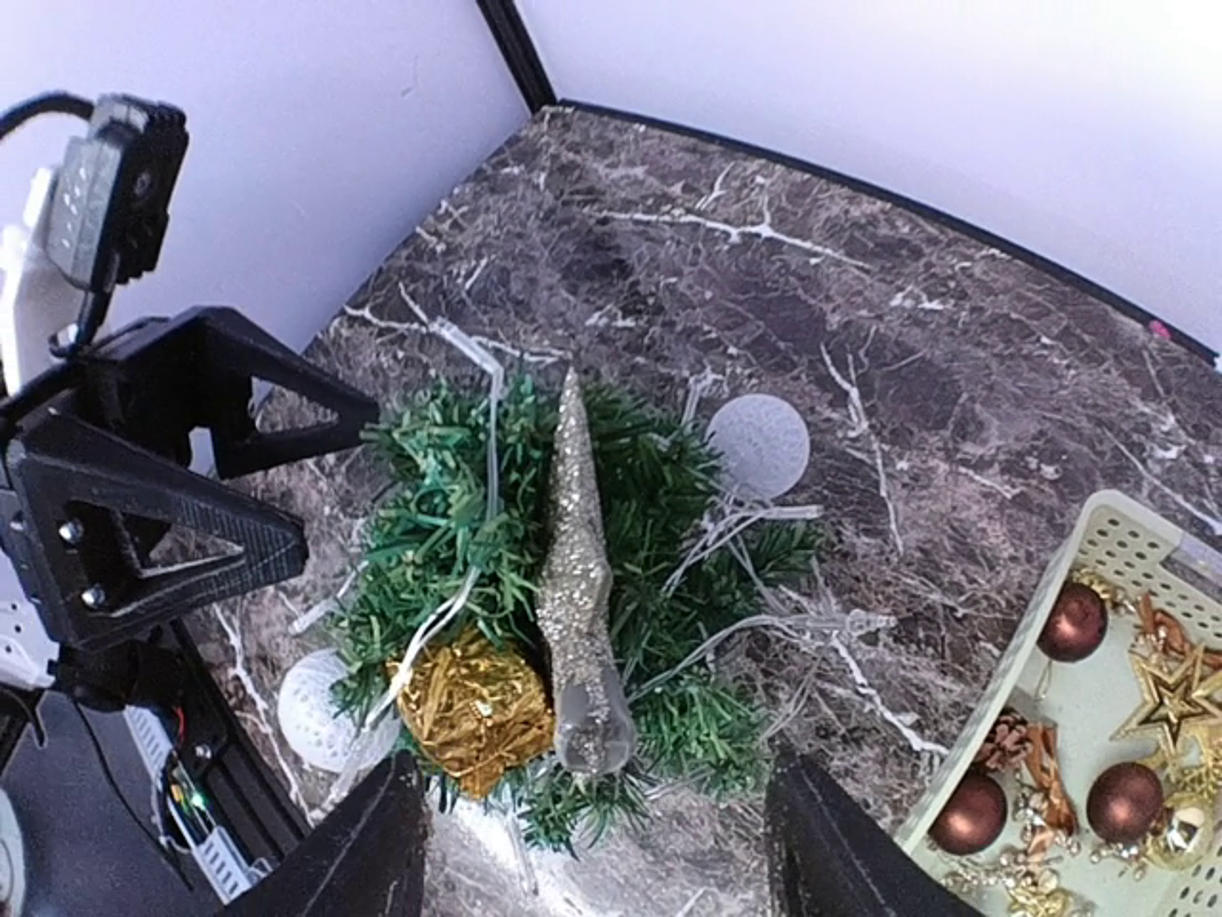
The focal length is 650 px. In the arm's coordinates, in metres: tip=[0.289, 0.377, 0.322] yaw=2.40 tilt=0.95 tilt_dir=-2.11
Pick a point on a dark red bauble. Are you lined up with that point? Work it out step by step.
Dark red bauble: pixel (969, 822)
Going straight down, the gripper lands at: (737, 775)
Error right in the picture ≈ 0.129 m
Error up in the picture ≈ -0.042 m
Picture right, in the arm's axes = (cos(yaw), sin(yaw)) = (cos(2.40), sin(2.40)) = (-0.737, 0.675)
Picture up, in the arm's axes = (-sin(yaw), cos(yaw)) = (-0.675, -0.737)
Move = error right × picture right + error up × picture up = 0.129 × (-0.737, 0.675) + (-0.042) × (-0.675, -0.737) = (-0.067, 0.118) m
Target = tip + move = (0.289, 0.377) + (-0.067, 0.118) = (0.222, 0.495) m
Distance to move = √((-0.067)² + 0.118²) = 0.136 m
Lined up (within 0.02 m)? 0.136 ≥ 0.02, so no
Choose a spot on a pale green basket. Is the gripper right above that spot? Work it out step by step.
Pale green basket: pixel (1121, 543)
Going straight down, the gripper lands at: (737, 775)
Error right in the picture ≈ 0.244 m
Error up in the picture ≈ 0.095 m
Picture right, in the arm's axes = (cos(yaw), sin(yaw)) = (cos(2.40), sin(2.40)) = (-0.737, 0.675)
Picture up, in the arm's axes = (-sin(yaw), cos(yaw)) = (-0.675, -0.737)
Move = error right × picture right + error up × picture up = 0.244 × (-0.737, 0.675) + 0.095 × (-0.675, -0.737) = (-0.244, 0.095) m
Target = tip + move = (0.289, 0.377) + (-0.244, 0.095) = (0.045, 0.472) m
Distance to move = √((-0.244)² + 0.095²) = 0.262 m
Lined up (within 0.02 m)? 0.262 ≥ 0.02, so no
